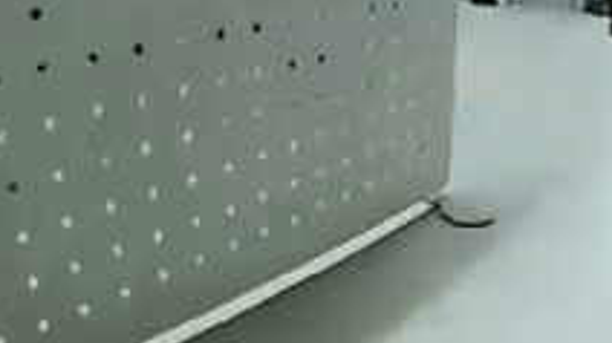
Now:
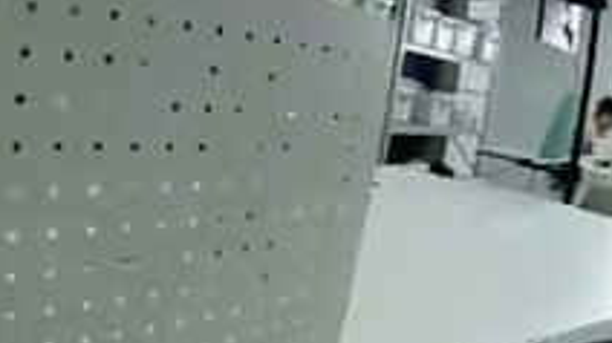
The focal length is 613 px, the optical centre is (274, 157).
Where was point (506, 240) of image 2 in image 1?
[565, 61]
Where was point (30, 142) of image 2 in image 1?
out of view
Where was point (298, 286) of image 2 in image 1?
[384, 98]
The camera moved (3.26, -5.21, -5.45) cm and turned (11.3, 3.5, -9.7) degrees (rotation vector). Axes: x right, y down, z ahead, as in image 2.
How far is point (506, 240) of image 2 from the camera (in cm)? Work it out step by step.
In image 1: (565, 61)
Lens distortion: too large to triangulate
Estimated depth: about 128.0 cm
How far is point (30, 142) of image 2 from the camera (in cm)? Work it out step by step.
In image 1: out of view, so can't triangulate
Estimated depth: about 31.9 cm
